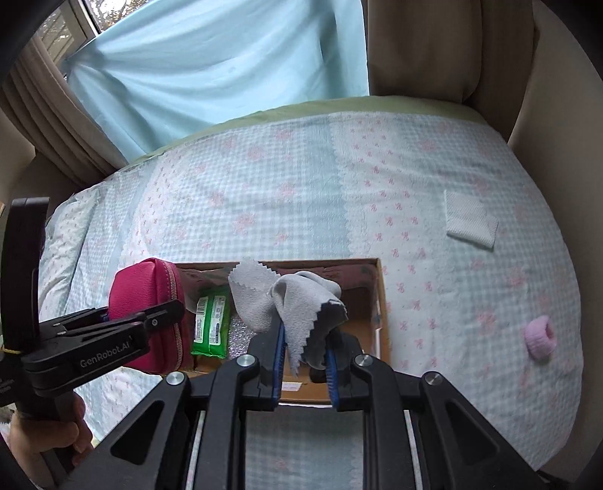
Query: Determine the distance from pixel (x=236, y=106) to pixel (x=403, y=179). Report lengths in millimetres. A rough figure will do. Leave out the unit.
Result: 789
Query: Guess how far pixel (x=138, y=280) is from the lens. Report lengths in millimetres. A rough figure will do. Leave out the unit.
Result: 156
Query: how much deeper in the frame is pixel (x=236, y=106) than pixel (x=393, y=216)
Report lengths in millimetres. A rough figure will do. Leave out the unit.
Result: 409
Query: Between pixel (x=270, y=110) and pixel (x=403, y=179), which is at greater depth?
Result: pixel (x=270, y=110)
